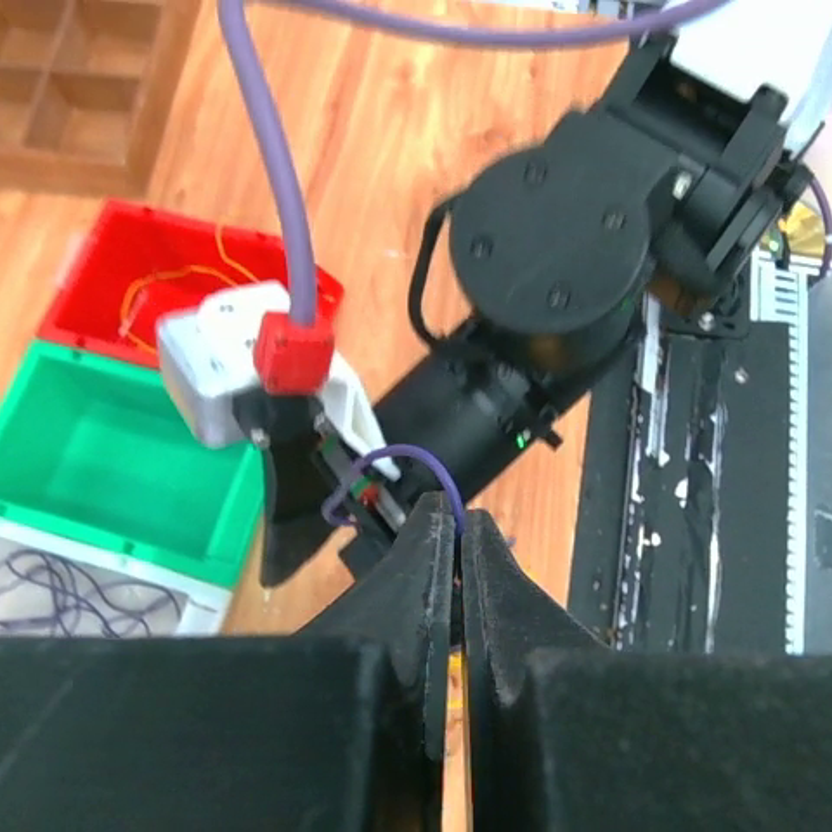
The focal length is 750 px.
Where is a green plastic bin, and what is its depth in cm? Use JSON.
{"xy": [92, 468], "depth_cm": 55.9}
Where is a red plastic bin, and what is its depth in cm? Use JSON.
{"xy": [148, 255], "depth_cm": 58.6}
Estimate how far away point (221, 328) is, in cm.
22.6
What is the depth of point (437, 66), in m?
0.692
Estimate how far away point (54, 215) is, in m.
0.636
